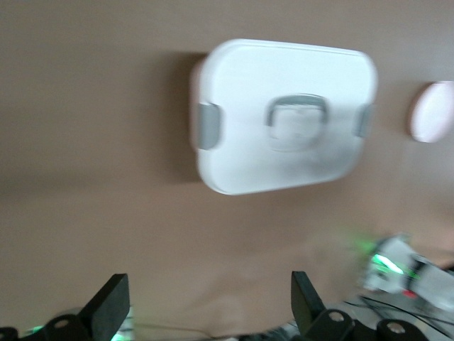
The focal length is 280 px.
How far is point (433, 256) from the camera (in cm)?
126.2
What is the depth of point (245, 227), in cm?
70.8
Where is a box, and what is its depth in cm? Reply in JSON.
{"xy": [284, 64], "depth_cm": 41.8}
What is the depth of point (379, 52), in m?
0.678
